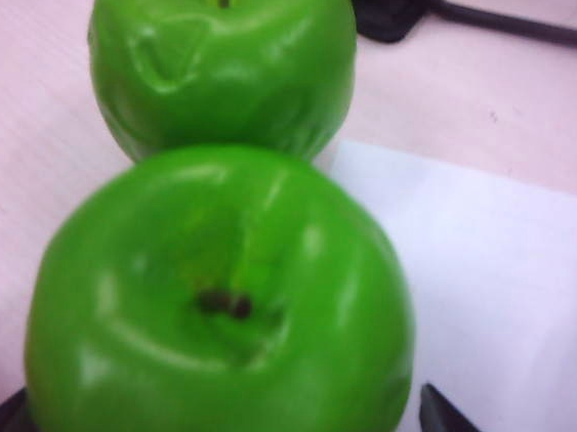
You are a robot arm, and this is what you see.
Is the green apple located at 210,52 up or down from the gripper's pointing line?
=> Up.
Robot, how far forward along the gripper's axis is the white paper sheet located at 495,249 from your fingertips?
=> Roughly 6.5 cm.
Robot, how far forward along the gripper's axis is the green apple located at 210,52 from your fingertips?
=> Roughly 4.9 cm.
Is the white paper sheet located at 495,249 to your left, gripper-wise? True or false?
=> false
